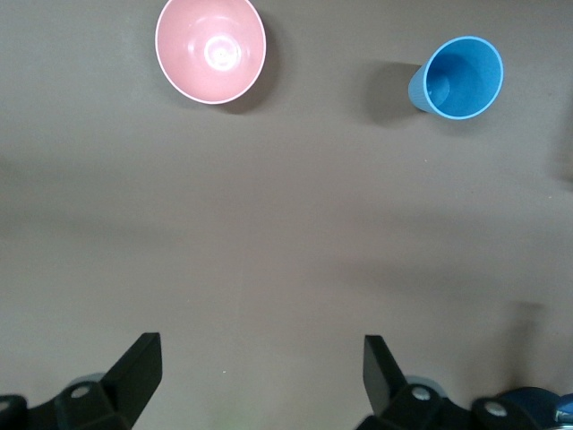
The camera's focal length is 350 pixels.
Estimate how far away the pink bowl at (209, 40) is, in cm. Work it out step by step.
Real span ~ 13.4 cm
Edge pixels: (157, 51), (265, 51)
Apparent span = 265 - 157 = 108 px
Depth = focal length * real span / apparent span = 350 * 13.4 / 108 = 43.4 cm
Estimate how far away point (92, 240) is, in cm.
54.4
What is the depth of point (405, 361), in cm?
57.1
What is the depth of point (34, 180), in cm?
52.5
